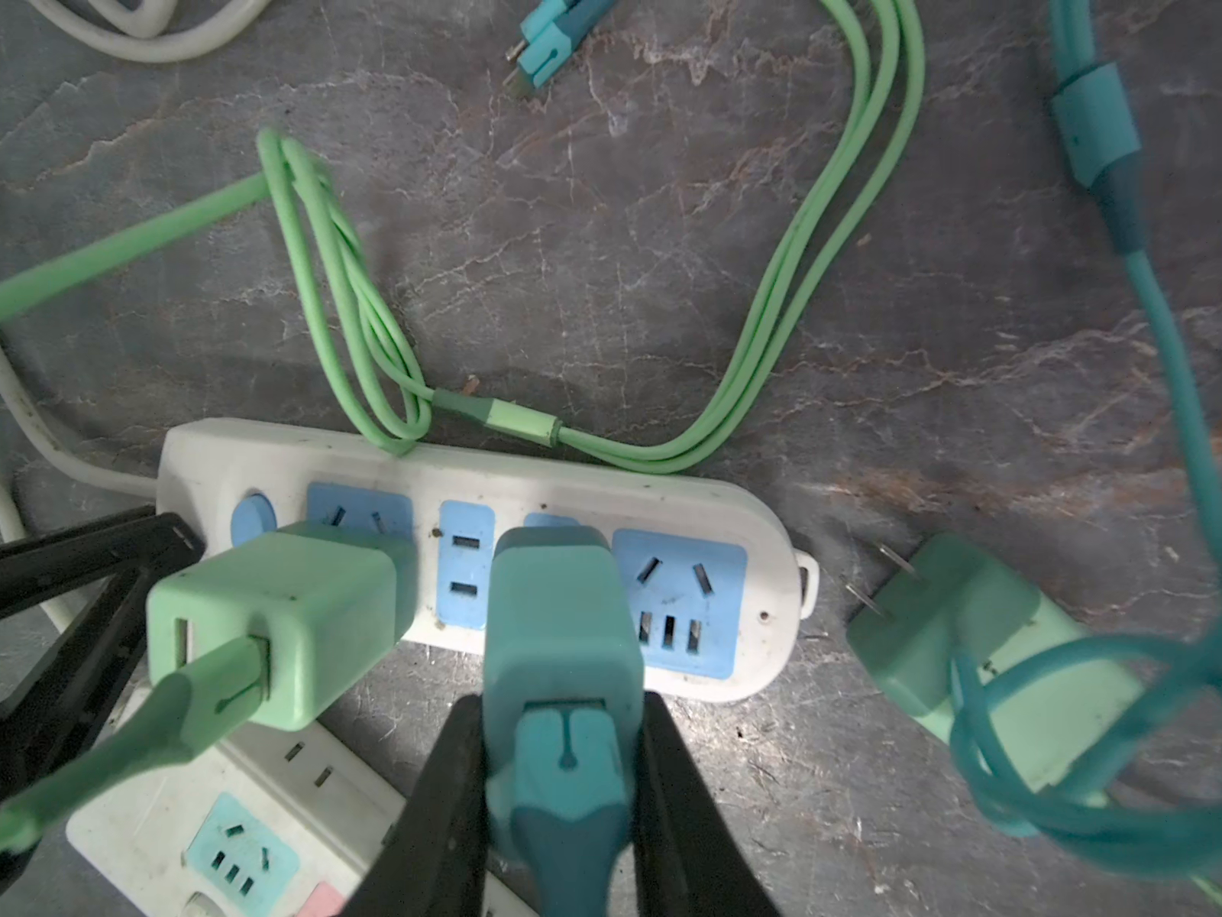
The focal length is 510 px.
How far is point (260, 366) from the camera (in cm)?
18.1
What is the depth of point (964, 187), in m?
0.13
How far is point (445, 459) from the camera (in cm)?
14.5
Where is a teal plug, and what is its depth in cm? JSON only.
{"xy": [548, 33], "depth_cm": 14.1}
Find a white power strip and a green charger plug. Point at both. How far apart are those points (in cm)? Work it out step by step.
White power strip: pixel (711, 565), depth ~ 12.8 cm
Green charger plug: pixel (951, 584), depth ~ 12.6 cm
Gap in the image plane ~ 5.9 cm
Depth gap = 12.8 - 12.6 = 0.2 cm
Straight-line distance = sqrt(gap in the image plane**2 + depth gap**2) = sqrt(5.9**2 + 0.2**2) = 5.9 cm
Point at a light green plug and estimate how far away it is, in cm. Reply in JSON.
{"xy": [314, 587], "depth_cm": 11.5}
